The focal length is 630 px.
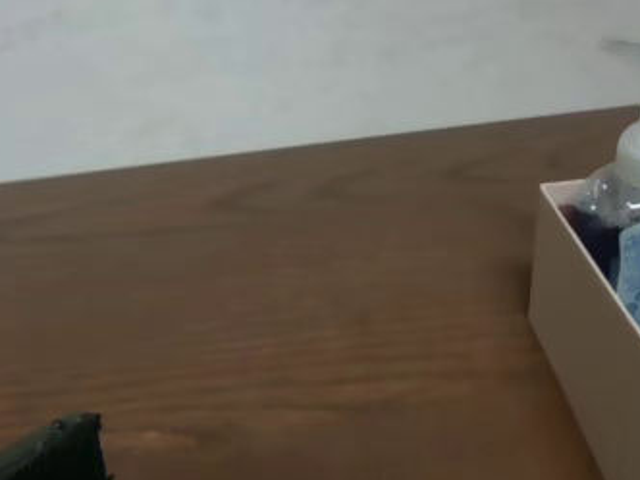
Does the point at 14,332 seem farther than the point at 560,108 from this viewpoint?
No

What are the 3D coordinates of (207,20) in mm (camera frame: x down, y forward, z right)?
(-194, 560, -98)

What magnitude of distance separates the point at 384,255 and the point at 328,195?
0.341 feet

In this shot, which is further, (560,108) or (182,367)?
(560,108)

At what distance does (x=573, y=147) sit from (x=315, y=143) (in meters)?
0.251

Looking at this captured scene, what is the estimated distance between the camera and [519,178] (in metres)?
0.525

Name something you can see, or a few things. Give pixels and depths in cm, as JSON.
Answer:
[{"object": "container", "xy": [600, 361], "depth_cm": 25.9}]

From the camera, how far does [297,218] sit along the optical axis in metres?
0.505

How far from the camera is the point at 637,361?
8.76 inches

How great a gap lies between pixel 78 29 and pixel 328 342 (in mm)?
370

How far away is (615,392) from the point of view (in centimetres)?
24.5

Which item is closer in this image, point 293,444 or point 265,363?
point 293,444

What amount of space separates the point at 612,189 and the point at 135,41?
17.25 inches

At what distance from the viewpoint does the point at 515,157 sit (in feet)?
1.832

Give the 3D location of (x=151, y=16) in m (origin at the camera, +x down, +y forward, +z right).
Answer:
(-0.195, 0.556, -0.145)

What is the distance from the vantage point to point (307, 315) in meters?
0.401

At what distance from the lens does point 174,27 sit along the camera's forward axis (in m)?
0.562

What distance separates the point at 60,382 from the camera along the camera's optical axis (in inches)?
14.74
